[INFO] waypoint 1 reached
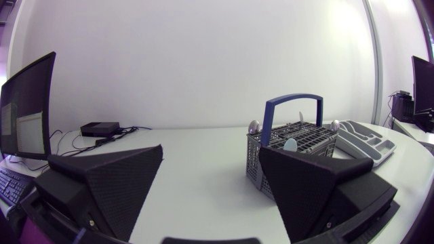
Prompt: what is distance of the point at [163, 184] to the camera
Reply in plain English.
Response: The point at [163, 184] sits 0.35 m from the camera.

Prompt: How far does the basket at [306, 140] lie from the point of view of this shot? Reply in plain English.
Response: By my estimate, the basket at [306, 140] is 0.29 m from the camera.

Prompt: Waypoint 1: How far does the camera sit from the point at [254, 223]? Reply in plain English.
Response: The camera's distance to the point at [254, 223] comes out to 0.22 m.

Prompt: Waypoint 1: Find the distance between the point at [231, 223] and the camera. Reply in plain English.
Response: The range from the camera to the point at [231, 223] is 0.23 m.

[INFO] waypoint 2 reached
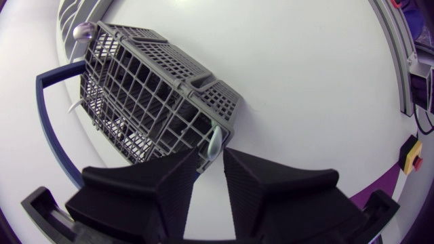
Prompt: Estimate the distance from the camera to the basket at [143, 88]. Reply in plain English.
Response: Looking through the camera, the basket at [143, 88] is about 0.14 m away.

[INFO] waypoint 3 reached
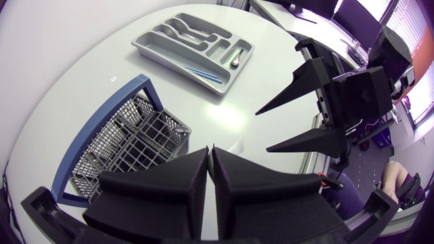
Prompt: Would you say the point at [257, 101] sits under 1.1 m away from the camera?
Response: yes

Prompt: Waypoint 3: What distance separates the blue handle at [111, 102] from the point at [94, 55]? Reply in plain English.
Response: The distance separating the blue handle at [111, 102] and the point at [94, 55] is roughly 0.52 m.

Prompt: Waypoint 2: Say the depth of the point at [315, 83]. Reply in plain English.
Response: Seen from the camera, the point at [315, 83] lies at a depth of 0.19 m.

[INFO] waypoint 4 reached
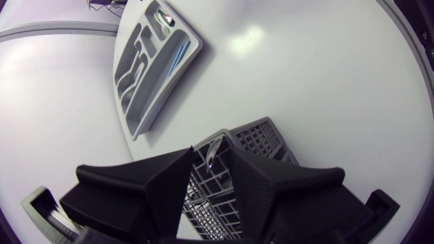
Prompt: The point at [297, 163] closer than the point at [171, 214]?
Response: no

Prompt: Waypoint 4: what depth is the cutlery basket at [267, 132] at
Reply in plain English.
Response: Measured from the camera, the cutlery basket at [267, 132] is 0.17 m away.

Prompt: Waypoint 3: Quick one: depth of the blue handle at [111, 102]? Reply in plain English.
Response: Relative to the camera, the blue handle at [111, 102] sits at a depth of 0.15 m.

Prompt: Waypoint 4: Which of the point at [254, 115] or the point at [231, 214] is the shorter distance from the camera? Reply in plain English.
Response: From the camera's viewpoint, the closer of the point at [254, 115] and the point at [231, 214] is the point at [231, 214].

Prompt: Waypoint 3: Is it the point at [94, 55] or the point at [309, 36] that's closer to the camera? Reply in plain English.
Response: Out of the point at [94, 55] and the point at [309, 36], closest to the camera is the point at [94, 55].

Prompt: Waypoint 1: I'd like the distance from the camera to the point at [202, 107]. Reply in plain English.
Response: Looking through the camera, the point at [202, 107] is about 0.79 m away.

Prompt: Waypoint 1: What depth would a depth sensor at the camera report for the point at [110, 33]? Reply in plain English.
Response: The camera is separated from the point at [110, 33] by 0.69 m.

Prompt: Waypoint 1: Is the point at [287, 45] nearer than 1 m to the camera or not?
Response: yes

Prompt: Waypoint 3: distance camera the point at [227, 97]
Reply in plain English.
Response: Looking through the camera, the point at [227, 97] is about 0.44 m away.

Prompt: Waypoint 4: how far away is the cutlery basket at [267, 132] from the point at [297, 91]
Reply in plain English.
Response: As the crow flies, the point at [297, 91] to the cutlery basket at [267, 132] is 0.08 m.

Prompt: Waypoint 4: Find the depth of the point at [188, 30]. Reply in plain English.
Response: The point at [188, 30] has a depth from the camera of 0.27 m.

